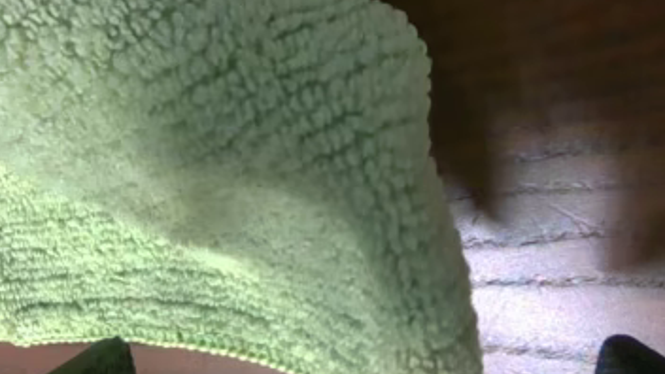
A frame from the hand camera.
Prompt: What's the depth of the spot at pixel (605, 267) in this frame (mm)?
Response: approximately 106 mm

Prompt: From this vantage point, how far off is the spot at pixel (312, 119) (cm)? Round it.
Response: approximately 8 cm

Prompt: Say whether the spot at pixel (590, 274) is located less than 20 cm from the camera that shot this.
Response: yes

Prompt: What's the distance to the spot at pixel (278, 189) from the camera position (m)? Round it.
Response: approximately 0.09 m

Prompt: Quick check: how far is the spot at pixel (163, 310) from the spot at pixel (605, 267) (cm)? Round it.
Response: approximately 9 cm

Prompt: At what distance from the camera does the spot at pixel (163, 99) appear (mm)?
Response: approximately 83 mm

